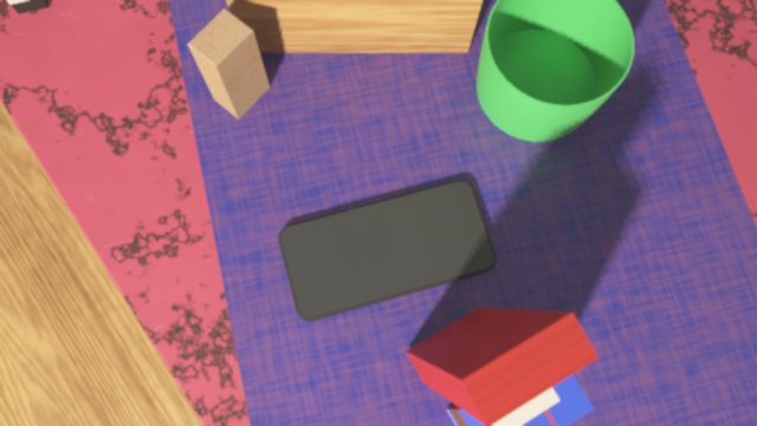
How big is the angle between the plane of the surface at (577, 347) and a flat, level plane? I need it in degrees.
roughly 10°
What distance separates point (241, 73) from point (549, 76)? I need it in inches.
roughly 9.3 inches
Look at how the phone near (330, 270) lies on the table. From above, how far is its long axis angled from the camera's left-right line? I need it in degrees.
roughly 16°
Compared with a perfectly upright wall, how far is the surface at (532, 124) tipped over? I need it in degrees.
roughly 4°
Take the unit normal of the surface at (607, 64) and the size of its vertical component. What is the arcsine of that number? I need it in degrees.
roughly 4°
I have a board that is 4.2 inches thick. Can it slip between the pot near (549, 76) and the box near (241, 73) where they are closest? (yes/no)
yes
